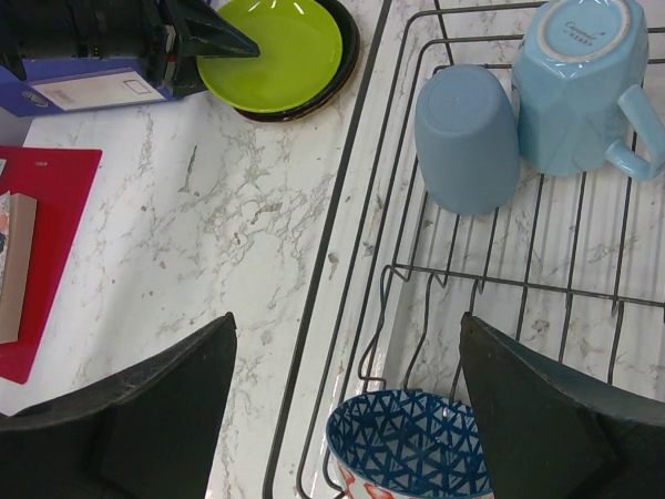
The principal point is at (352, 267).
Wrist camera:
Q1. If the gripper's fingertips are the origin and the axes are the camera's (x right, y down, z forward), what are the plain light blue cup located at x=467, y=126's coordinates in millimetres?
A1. 71, -105, 112

